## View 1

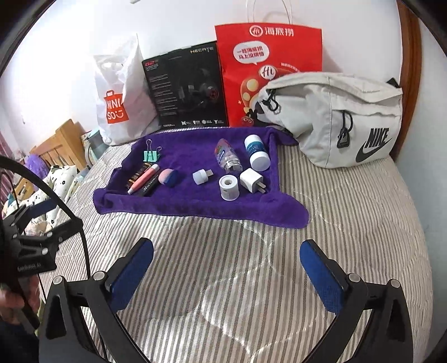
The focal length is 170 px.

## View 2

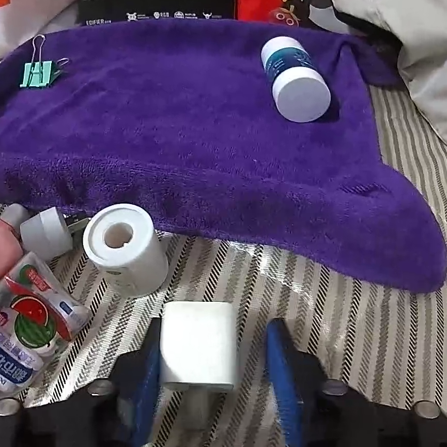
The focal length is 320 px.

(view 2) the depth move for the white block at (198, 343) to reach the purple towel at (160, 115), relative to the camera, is farther
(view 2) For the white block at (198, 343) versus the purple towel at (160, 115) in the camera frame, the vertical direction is down.
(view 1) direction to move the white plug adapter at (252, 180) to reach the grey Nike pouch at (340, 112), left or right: right
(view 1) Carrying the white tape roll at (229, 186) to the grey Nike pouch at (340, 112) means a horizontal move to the right in the frame.
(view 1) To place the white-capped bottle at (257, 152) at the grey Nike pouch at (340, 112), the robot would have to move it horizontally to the right in the image.
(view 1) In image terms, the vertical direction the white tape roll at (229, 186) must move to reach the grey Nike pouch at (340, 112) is up.
